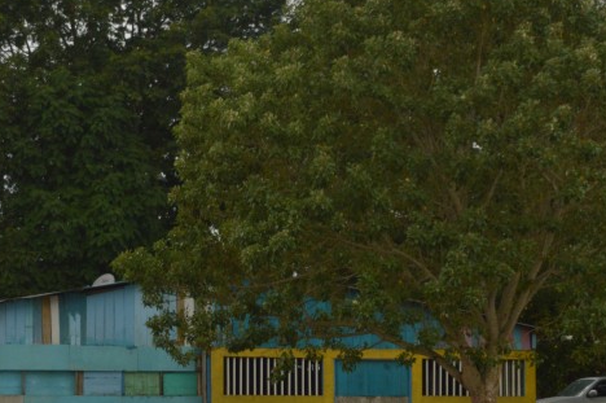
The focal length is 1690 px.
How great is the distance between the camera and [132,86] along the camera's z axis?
55032mm

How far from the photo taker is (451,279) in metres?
28.4

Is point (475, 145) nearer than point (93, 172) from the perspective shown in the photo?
Yes

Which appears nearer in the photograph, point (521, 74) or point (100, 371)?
point (521, 74)

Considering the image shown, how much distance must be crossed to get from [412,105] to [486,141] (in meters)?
1.57

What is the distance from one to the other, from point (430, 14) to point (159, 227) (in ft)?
85.9

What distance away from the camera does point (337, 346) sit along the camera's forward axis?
34.1 meters

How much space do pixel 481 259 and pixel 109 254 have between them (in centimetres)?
2630

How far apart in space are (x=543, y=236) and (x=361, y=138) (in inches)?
147

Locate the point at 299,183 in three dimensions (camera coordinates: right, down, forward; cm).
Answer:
(-6, -32, 3008)

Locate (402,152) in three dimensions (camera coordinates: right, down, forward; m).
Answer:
(1.72, -0.85, 29.31)

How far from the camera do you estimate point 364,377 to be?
145 feet

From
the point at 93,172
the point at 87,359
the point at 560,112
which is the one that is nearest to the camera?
the point at 560,112

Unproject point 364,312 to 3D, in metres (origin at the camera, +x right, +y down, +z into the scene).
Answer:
(1.11, 2.00, 30.33)

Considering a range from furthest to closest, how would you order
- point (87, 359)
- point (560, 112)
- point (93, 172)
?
1. point (93, 172)
2. point (87, 359)
3. point (560, 112)

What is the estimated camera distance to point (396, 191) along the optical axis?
97.2ft

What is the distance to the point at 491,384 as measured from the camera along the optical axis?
107ft

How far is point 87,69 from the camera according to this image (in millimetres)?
55503

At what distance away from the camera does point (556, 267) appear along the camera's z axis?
30.8 metres

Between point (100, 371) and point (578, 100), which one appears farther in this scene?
point (100, 371)

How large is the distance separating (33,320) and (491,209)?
17.1 meters

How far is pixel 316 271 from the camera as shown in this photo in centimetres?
3132

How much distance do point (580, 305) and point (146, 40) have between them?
29581 mm
